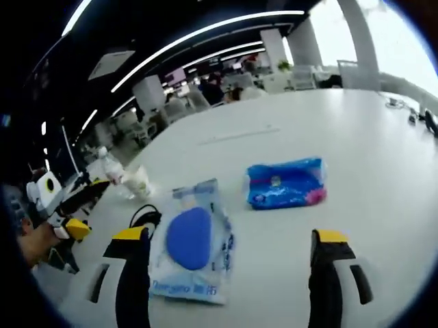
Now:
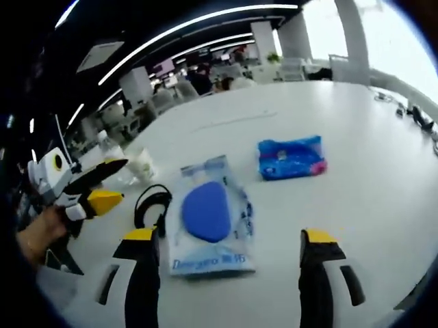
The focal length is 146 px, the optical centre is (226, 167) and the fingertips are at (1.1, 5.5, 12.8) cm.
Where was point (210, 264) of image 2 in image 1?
[182, 291]
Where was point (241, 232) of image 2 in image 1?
[218, 265]
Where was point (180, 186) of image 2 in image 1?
[169, 208]
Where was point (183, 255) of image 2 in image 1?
[162, 276]
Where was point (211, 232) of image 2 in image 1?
[190, 260]
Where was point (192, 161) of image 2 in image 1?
[187, 182]
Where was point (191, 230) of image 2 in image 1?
[172, 255]
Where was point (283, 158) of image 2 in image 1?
[277, 184]
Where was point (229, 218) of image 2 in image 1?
[210, 247]
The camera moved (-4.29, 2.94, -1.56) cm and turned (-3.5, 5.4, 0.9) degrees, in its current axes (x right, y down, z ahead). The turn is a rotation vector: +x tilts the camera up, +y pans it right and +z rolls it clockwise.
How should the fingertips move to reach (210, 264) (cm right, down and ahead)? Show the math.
In image 1: (182, 291)
Lens distortion: too large to triangulate
Depth by eye ≈ 13.8 cm
Right of the camera ≈ -1.9 cm
Down from the camera ≈ 11.1 cm
From the fingertips = (right, down, depth) - fingertips = (-1.9, 11.1, 13.8) - (1.1, 5.5, 12.8) = (-3.0, 5.6, 1.0) cm
Between the fingers? no
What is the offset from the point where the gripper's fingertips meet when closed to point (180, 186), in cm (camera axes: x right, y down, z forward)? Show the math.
In image 1: (169, 208)
Lens distortion: too large to triangulate
Depth by eye ≈ 26.0 cm
Right of the camera ≈ -8.6 cm
Down from the camera ≈ 3.6 cm
From the fingertips = (right, down, depth) - fingertips = (-8.6, 3.6, 26.0) - (1.1, 5.5, 12.8) = (-9.7, -1.9, 13.2) cm
Between the fingers? no
